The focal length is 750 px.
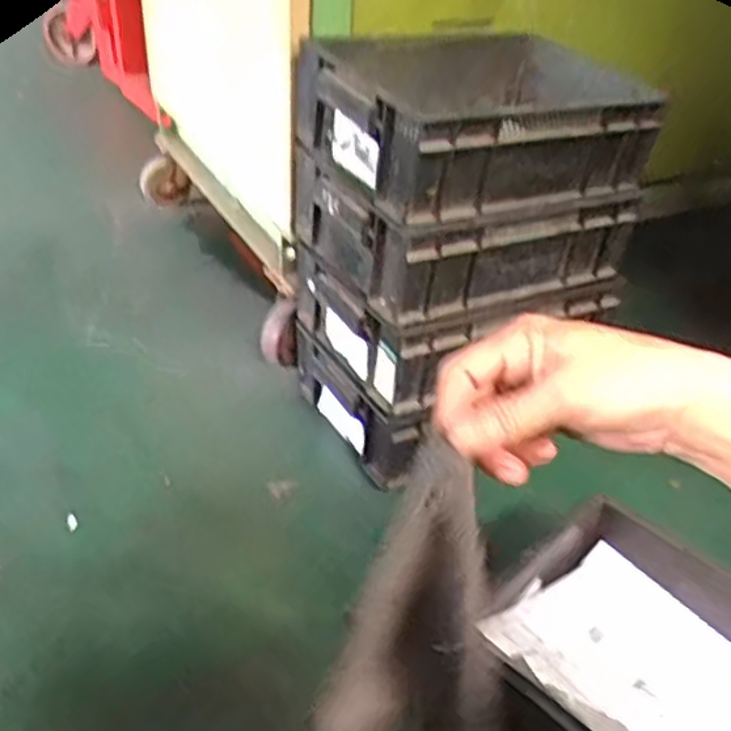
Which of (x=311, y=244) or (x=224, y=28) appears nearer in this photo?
(x=311, y=244)

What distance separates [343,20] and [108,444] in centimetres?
60.1

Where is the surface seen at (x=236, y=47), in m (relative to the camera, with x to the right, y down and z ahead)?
(-0.176, -0.434, 1.023)

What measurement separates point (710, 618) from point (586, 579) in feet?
0.393

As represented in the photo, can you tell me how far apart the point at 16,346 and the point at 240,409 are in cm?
36.6

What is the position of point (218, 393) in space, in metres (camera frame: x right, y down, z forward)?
(-0.207, 0.039, 1.048)

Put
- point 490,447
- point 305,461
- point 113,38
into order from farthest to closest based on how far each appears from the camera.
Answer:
point 113,38 → point 305,461 → point 490,447

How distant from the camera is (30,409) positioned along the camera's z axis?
1.009 metres

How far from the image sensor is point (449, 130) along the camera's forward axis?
68.1 centimetres

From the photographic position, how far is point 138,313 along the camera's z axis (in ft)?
3.844

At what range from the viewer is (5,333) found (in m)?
1.134

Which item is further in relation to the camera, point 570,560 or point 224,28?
point 224,28

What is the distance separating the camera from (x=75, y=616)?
2.528 ft

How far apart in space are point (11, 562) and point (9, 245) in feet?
2.627

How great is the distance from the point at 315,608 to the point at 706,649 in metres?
0.387

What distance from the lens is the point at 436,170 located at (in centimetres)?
71.7

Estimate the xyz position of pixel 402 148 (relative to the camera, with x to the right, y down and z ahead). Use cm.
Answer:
(3.5, -20.5, 70.6)

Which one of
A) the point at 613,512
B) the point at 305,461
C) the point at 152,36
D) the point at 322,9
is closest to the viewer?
the point at 613,512

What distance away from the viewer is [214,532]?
0.861 metres

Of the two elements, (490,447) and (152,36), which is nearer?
(490,447)

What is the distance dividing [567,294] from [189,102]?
31.64 inches

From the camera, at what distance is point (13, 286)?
1.247m

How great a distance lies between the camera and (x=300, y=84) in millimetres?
846
